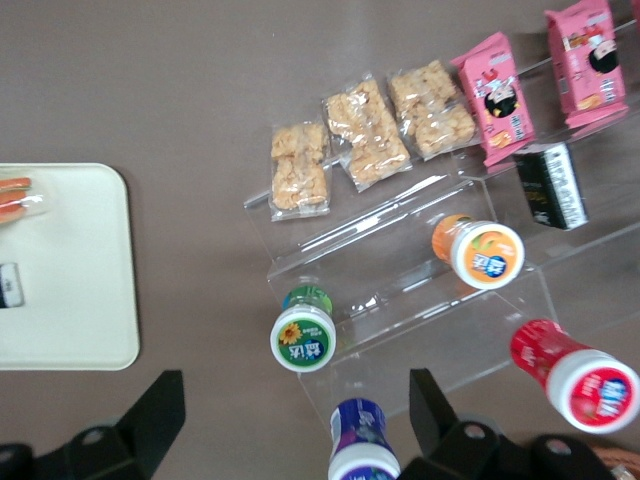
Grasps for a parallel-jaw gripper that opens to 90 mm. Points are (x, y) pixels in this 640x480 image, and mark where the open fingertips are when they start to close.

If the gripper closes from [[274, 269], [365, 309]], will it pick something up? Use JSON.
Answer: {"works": false, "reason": "slips"}

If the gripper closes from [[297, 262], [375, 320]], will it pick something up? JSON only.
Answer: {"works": false, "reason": "misses"}

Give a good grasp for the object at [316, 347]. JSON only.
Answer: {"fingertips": [[263, 322], [346, 336]]}

